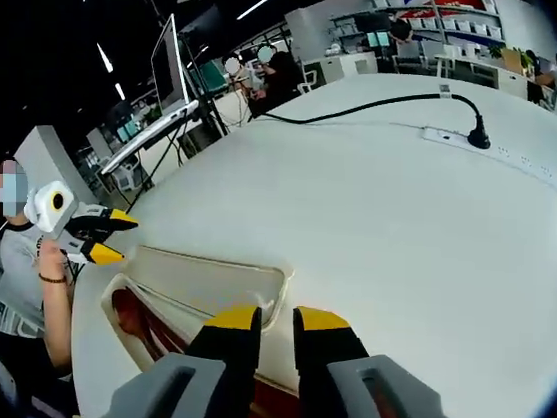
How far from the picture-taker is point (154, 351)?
0.119 metres

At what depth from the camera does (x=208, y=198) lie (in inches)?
10.80

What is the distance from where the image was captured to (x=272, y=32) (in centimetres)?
360.9

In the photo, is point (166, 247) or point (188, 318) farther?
point (166, 247)

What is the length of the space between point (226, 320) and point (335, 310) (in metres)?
0.065

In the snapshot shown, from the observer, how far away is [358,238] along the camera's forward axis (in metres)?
0.148

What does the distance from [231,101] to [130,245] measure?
1776 millimetres

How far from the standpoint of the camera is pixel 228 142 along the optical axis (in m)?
0.447

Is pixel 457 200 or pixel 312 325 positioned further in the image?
pixel 457 200

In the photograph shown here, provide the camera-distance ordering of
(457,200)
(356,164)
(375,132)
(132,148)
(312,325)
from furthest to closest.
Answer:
(132,148)
(375,132)
(356,164)
(457,200)
(312,325)

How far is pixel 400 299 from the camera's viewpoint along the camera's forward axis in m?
0.102

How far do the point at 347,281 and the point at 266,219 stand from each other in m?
0.100

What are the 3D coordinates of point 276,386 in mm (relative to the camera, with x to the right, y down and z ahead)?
(-1, 97, 85)

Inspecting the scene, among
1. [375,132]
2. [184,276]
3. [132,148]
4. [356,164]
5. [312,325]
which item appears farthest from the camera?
[132,148]

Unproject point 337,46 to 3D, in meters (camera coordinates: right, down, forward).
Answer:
(1.081, -2.989, 2.913)

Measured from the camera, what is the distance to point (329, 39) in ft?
11.312

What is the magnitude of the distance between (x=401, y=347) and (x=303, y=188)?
0.172 m

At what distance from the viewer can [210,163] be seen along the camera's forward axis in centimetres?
38.2

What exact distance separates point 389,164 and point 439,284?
14.2 cm

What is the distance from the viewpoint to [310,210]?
189 mm

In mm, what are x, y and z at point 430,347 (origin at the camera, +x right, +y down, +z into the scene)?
(82, 74, 72)

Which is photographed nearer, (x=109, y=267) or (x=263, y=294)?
(x=263, y=294)

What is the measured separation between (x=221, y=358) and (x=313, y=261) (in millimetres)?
99
